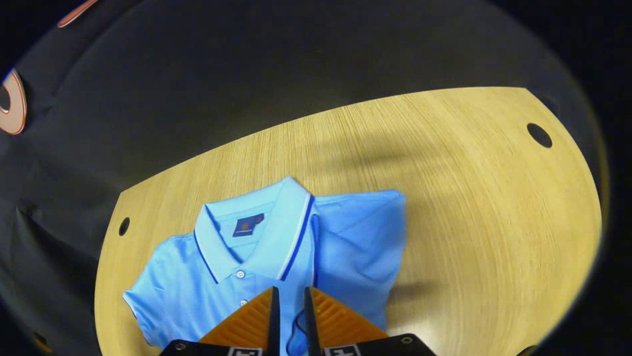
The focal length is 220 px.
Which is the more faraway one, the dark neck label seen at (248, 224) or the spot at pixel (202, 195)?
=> The spot at pixel (202, 195).
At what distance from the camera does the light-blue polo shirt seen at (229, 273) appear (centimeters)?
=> 19.3 cm.
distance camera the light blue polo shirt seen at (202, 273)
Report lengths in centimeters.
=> 20.0 cm.
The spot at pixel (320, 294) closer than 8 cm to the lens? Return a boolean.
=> False
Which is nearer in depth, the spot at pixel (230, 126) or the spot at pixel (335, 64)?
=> The spot at pixel (335, 64).
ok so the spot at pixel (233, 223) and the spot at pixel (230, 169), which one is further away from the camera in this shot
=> The spot at pixel (230, 169).
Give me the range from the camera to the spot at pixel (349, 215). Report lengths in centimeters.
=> 19.8 cm.
